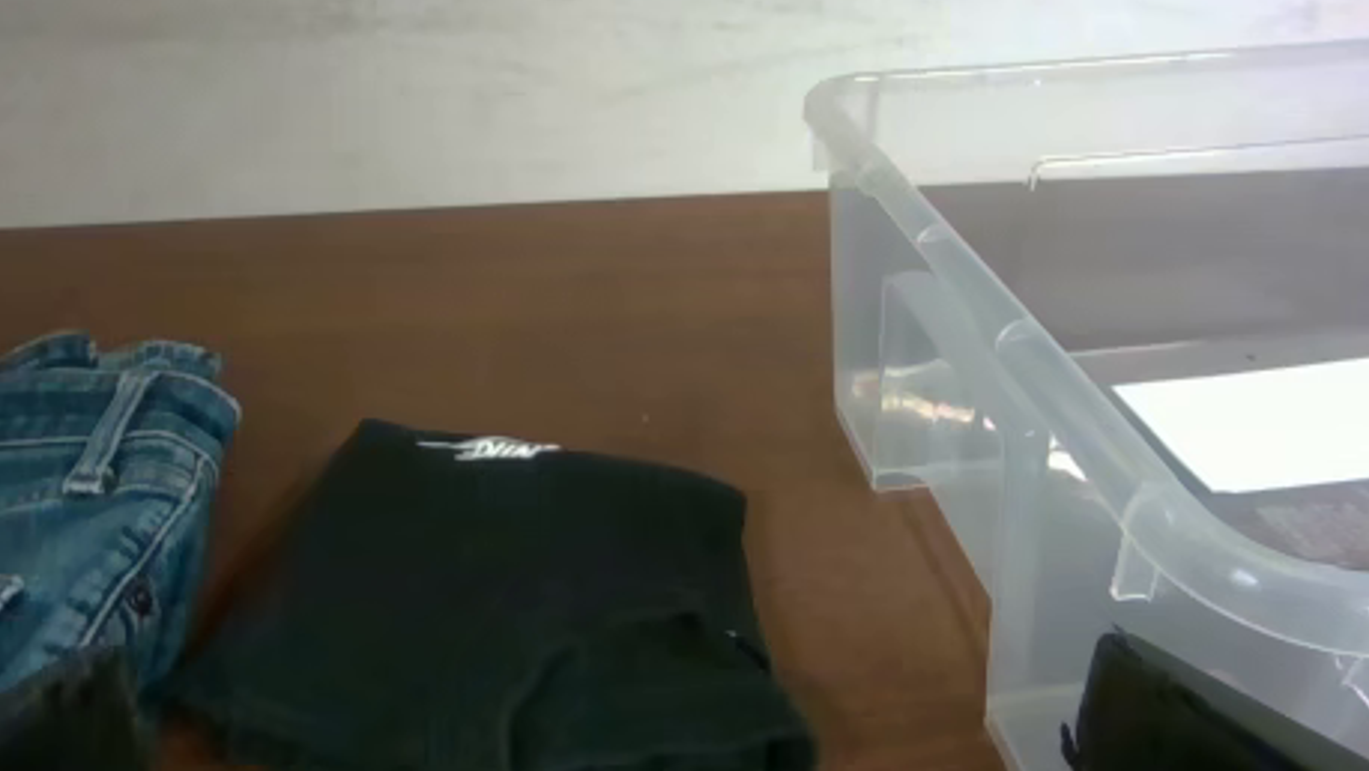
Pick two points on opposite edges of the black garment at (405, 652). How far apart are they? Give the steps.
True span ≈ 16.3 cm
Endpoints: (201, 652), (763, 652)
Span in the image = 763 − 201 = 562 px
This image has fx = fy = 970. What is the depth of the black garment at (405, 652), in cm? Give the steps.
Depth = focal length × true span ÷ span in the image = 970 × 16.3 ÷ 562 = 28.1 cm
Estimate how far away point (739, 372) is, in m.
0.458
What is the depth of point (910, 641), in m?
0.316
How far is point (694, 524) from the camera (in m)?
0.331
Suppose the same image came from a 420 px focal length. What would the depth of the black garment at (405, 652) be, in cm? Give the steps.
Depth = focal length × true span ÷ span in the image = 420 × 16.3 ÷ 562 = 12.2 cm
